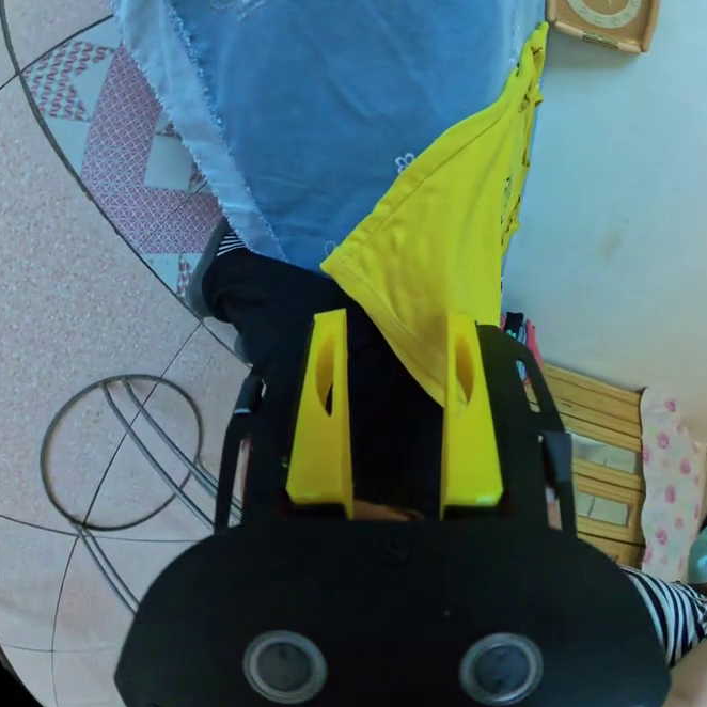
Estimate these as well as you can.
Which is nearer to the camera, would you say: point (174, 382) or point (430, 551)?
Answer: Point (430, 551)
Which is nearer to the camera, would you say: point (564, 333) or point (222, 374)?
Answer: Point (222, 374)
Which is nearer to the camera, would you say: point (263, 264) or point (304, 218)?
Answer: Point (304, 218)
